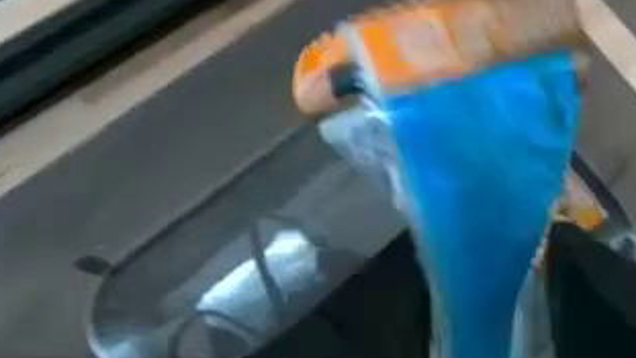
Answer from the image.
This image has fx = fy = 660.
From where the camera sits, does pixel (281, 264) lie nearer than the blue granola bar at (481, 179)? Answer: no
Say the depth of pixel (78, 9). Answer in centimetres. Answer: 24.3
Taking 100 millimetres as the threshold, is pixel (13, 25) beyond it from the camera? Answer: yes
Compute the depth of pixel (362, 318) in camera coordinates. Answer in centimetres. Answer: 7.3
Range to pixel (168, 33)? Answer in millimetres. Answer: 256
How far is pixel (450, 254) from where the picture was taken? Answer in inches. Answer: 3.5
